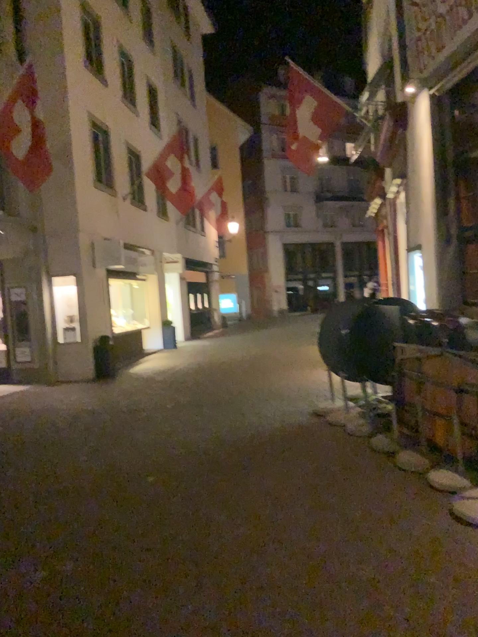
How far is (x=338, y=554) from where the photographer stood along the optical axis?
2.85 meters

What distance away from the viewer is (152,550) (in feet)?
10.4

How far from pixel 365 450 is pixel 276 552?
1659 millimetres

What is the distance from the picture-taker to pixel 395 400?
4754 mm

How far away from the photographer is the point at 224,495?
3.85 m

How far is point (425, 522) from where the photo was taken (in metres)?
3.07

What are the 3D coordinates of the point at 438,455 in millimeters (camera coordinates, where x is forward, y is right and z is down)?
(3859, 1455, 1046)

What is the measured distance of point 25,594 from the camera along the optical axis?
290 cm

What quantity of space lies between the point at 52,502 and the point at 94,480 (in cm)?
46

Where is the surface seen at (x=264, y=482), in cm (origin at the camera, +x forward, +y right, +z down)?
(400, 20, 129)

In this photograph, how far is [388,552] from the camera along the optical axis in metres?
2.80

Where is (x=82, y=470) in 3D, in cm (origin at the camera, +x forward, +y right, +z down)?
(487, -143, 146)

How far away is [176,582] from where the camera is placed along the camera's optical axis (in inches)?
111

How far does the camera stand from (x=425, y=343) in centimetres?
449
